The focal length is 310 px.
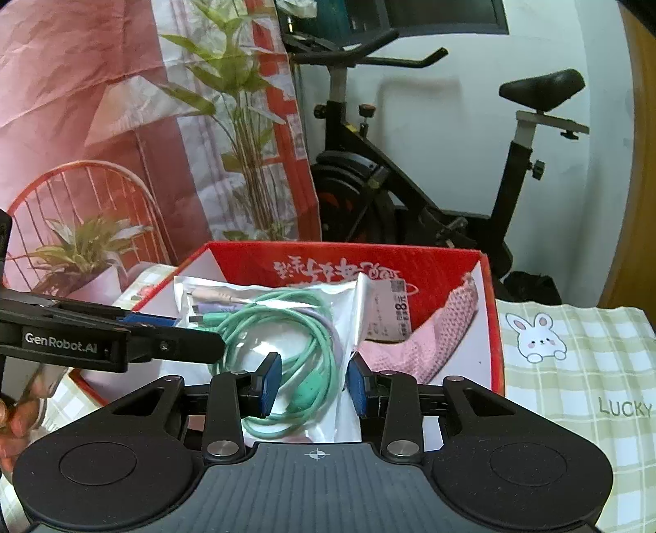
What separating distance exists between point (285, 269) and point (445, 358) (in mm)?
186

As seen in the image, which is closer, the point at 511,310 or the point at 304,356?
the point at 304,356

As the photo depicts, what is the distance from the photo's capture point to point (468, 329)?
20.6cm

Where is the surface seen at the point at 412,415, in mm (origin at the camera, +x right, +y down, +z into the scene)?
(25, 32, 70)

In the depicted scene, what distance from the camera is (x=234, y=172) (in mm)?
739

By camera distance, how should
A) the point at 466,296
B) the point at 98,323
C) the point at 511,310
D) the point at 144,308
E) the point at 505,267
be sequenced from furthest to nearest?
the point at 505,267
the point at 511,310
the point at 144,308
the point at 466,296
the point at 98,323

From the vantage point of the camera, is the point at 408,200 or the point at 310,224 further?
the point at 310,224

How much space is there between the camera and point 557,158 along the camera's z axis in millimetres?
702

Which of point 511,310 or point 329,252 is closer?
point 329,252

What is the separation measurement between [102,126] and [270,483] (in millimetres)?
683

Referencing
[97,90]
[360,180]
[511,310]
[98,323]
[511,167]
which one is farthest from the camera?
[360,180]

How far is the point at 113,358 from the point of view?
0.104 meters

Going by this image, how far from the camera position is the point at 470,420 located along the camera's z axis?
0.203 feet

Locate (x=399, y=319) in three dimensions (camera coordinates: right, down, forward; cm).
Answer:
(8.6, 3.4, 30.3)

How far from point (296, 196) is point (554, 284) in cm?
99.2

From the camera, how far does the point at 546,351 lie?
0.274 m

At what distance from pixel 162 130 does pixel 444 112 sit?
90.4 cm

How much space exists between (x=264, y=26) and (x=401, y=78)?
545 mm

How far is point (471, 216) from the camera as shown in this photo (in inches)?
31.01

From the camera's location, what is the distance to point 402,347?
26.9 cm

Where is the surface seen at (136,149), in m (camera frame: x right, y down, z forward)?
(-0.380, -0.292, 0.526)

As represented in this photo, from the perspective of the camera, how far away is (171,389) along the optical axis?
8.0 centimetres

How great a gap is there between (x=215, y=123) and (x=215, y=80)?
0.382 feet
